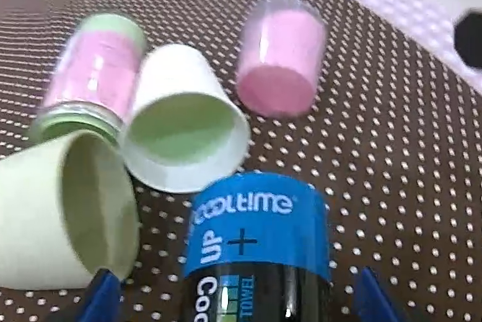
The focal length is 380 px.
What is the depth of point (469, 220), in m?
0.202
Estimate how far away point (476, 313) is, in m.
0.167
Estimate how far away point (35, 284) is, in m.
0.163
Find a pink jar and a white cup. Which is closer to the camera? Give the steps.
Pink jar: at (282, 48), depth ≈ 23.3 cm
White cup: at (48, 216), depth ≈ 14.2 cm
Comparison: 14.2 < 23.3
Closer to the camera: white cup
